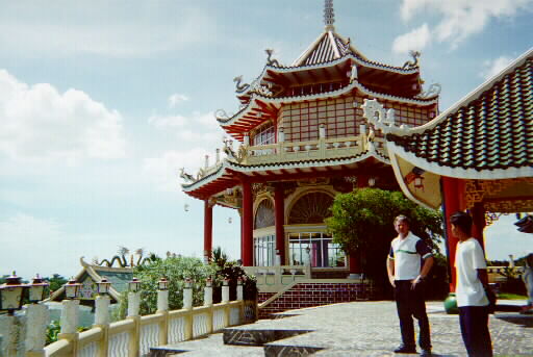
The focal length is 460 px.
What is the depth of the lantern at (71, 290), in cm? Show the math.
Edge pixels: (72, 279), (72, 299)
Real size ≈ 28.6 cm
Size in the image = 299 - 279 = 20 px
Distance from the camera = focal length · real size / size in the image = 460 · 28.6 / 20 = 657.8 cm
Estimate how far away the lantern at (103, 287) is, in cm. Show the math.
Edge pixels: (103, 278), (103, 295)
Real size ≈ 28.7 cm
Size in the image = 295 - 278 = 17 px
Distance from the camera = focal length · real size / size in the image = 460 · 28.7 / 17 = 776.6 cm
